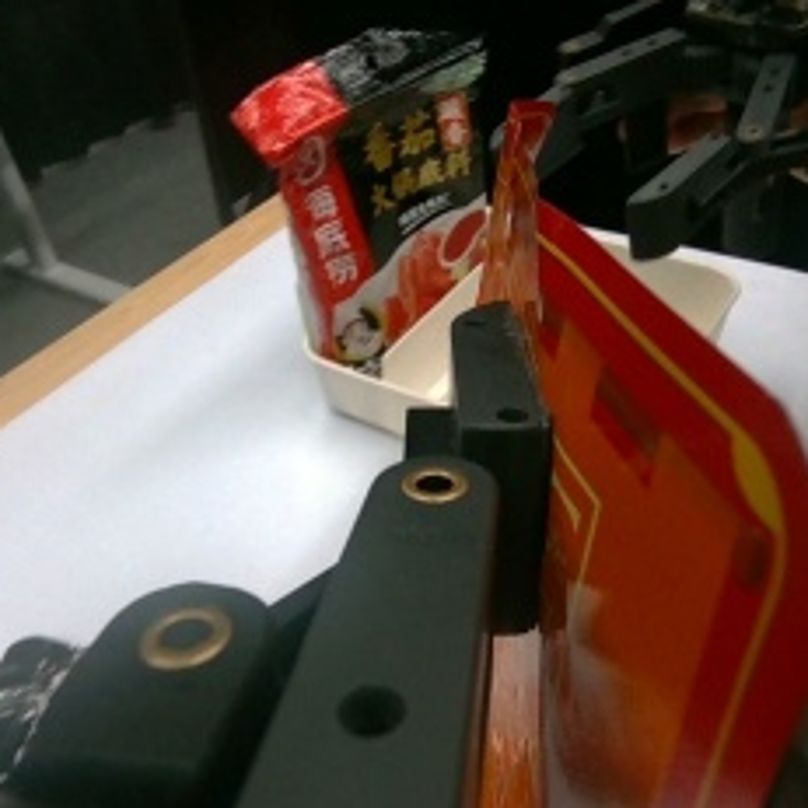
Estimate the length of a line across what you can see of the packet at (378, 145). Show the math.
Actual span: about 15.9 cm
Endpoints: (343, 43), (433, 301)
Apparent span = sqrt((433 - 343)^2 + (301 - 43)^2) = 273 px
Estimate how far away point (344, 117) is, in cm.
38.6
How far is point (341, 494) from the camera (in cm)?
44.2
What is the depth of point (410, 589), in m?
0.063
